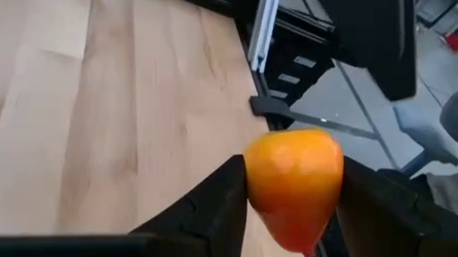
the small orange fruit seen at (293, 183) depth value (cm) = 8.9
the small orange fruit seen at (293, 183) overall length (cm) = 3.7
grip width for the small orange fruit seen at (293, 183) (cm) = 2.6
